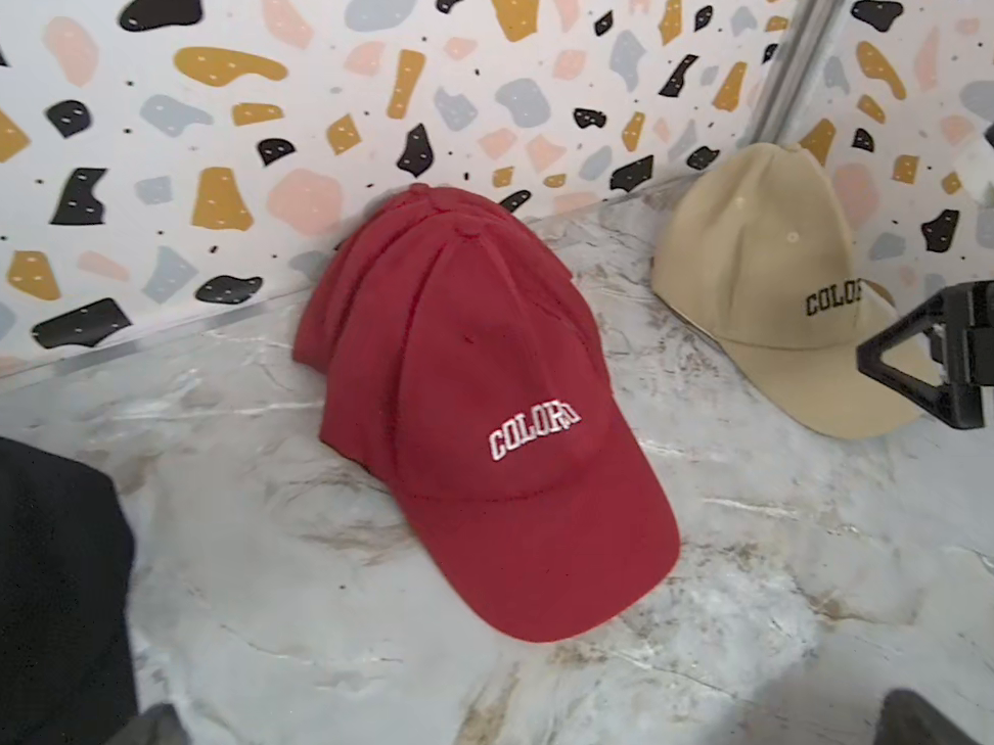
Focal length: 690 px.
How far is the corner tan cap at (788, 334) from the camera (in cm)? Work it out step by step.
Physical size ≈ 21.9 cm
Endpoints: (710, 170), (838, 437)
Size in pixels = √((838 - 710)² + (437 - 170)²) = 296 px
Distance = focal length · physical size / size in pixels = 690 · 21.9 / 296 = 51.1 cm
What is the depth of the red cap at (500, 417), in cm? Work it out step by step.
Physical size ≈ 24.4 cm
Endpoints: (368, 266), (650, 589)
Size in pixels = √((650 - 368)² + (589 - 266)²) = 429 px
Distance = focal length · physical size / size in pixels = 690 · 24.4 / 429 = 39.2 cm
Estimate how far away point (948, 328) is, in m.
0.327
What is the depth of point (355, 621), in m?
0.382
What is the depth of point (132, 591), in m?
0.375
